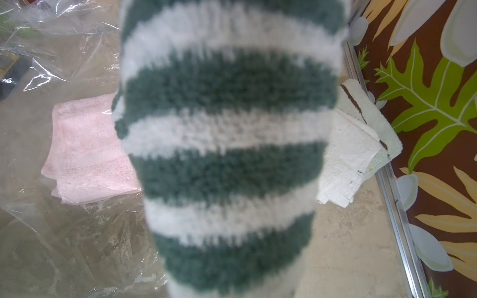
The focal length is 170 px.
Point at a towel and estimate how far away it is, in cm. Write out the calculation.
Location: (88, 165)
Opposite edges: (73, 100), (95, 201)
Apparent span = √((95 − 73)² + (201 − 100)²) = 103 px
True span ≈ 20.8 cm
Depth = focal length × true span ÷ apparent span = 170 × 20.8 ÷ 103 = 34.3 cm
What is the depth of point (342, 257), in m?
0.299
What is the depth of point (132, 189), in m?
0.319
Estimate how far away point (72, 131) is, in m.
0.327
